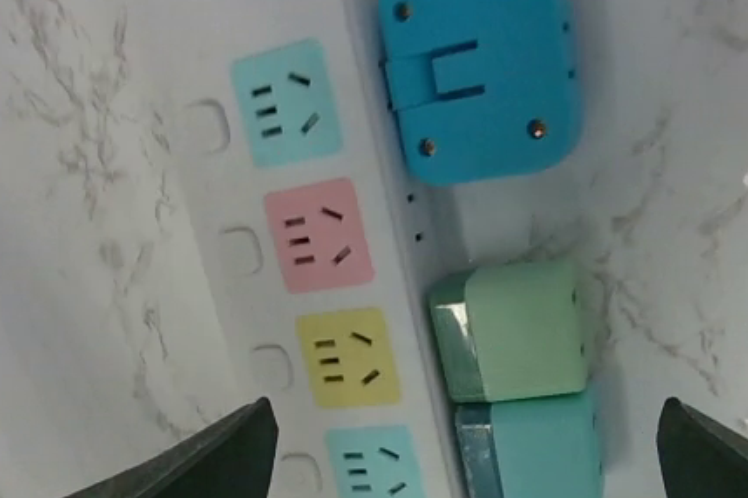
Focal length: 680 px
- The teal cube plug at (532,453) doesn't move. Which direction in the frame, up or down, does the blue flat plug at (476,61) have to travel to reach it?
A) down B) up
- A
- with the gripper stationary, does the light green cube plug at (511,331) need to move left to line up with it?
A) No B) Yes
- B
- In the photo, do the fingertips sit to the right or to the left of the teal cube plug at (532,453)?
A) right B) left
- B
- For reaching the blue flat plug at (476,61), does the light green cube plug at (511,331) go up or down in the picture?
A) up B) down
- A
